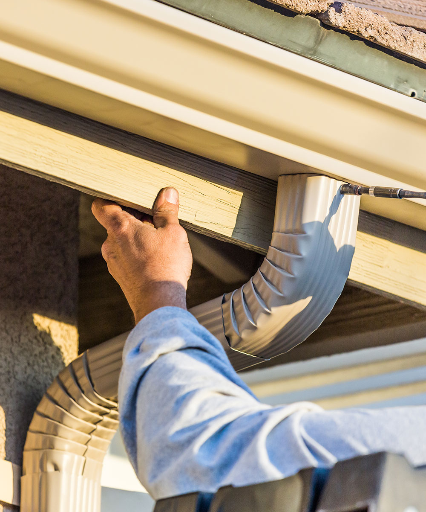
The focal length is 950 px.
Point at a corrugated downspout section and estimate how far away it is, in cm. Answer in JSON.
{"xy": [290, 273], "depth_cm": 109.2}
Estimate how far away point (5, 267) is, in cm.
140.9
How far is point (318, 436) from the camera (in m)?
0.763
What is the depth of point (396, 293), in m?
1.205
